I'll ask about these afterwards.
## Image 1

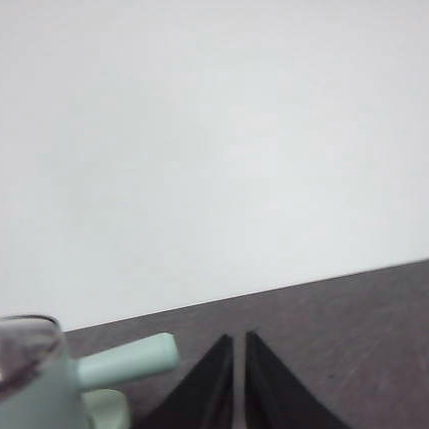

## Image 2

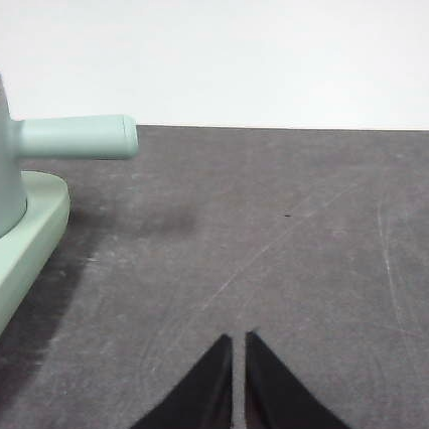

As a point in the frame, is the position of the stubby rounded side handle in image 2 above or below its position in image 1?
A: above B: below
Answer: A
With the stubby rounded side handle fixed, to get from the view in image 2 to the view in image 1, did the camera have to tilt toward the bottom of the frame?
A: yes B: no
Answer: B
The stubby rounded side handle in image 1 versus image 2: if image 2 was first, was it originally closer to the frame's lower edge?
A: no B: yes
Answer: A
